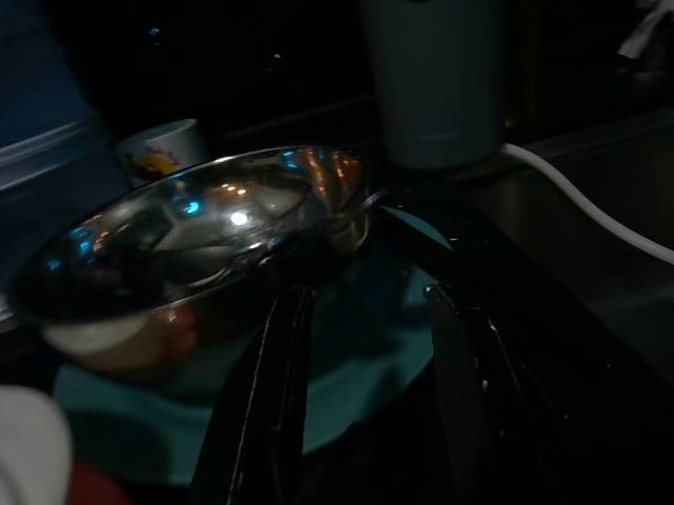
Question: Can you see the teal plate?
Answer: Yes.

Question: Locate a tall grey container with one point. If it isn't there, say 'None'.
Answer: x=438, y=78

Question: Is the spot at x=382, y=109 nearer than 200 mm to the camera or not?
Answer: No.

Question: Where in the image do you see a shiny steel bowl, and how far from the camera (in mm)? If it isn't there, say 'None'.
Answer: x=195, y=226, 272 mm

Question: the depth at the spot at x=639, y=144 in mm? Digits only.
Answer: 437

